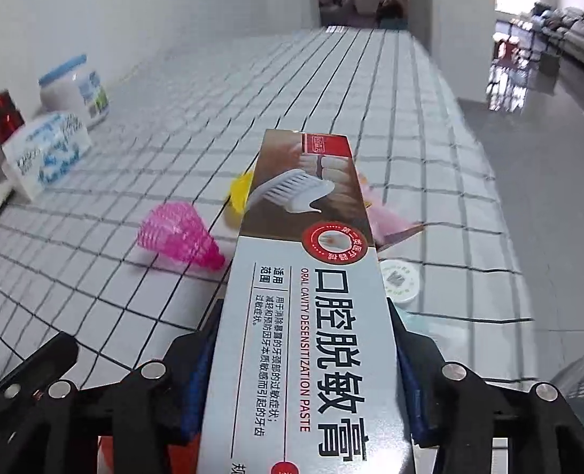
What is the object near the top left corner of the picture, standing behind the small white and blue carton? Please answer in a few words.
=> A white container with a blue lid
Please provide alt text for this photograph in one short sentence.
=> A gripper holds a box of oral desensitization paste above a white surface with a grid of dark lines.
What's the spatial distance between the surface at [92, 30] and the toothpaste box seen at [301, 328]? Answer in centimeters. Digits only.
=> 99.3
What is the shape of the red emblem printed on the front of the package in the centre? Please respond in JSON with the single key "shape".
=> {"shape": "circle"}
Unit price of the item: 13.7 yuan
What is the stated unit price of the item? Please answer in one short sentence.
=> The stated unit price of the item is 13.7 yuan.
Tell me if the surface at [519, 434] is beyond 4 centimeters from the camera. Return a boolean.
=> True
From where this photo was taken, how far away is the toothpaste box seen at [301, 328]? Answer in centimeters. Digits only.
=> 9.2
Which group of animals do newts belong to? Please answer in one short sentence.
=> Newts belong to the amphibians.
